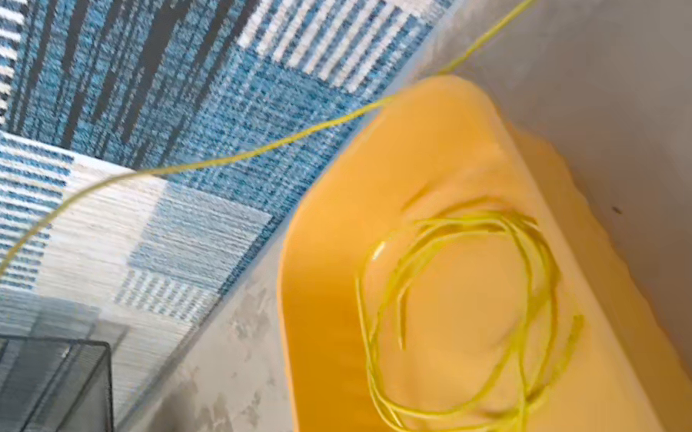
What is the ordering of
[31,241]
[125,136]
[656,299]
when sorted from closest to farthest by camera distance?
1. [656,299]
2. [125,136]
3. [31,241]

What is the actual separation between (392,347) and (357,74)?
7.81 inches

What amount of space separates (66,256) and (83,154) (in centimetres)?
13.8

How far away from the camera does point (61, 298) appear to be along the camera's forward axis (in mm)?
531

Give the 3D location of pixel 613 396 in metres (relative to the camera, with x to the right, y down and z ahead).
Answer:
(0.097, 0.065, 0.233)

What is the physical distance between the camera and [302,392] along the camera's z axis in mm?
292

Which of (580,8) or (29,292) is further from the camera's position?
(29,292)

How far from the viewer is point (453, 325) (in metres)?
0.301

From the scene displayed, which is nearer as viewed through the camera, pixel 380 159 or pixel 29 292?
pixel 380 159

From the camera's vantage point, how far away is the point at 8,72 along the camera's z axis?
332 mm

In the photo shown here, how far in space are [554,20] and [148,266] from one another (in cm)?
40.9

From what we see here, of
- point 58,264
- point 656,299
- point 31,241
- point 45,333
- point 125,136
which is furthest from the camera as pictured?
point 45,333

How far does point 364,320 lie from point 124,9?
0.250 meters

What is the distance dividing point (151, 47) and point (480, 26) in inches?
8.45

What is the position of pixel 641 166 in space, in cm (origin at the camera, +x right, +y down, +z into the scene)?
(11.3, -1.9, 24.8)

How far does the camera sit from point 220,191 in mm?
472

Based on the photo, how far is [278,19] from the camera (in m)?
0.368

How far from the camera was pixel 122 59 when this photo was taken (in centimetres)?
35.3

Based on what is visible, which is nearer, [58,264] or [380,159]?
[380,159]

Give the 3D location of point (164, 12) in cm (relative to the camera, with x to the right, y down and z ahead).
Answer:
(-12.5, -13.2, 33.9)

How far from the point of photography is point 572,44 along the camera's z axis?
0.285 meters

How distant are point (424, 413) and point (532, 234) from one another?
0.100 meters

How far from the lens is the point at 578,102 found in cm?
27.6
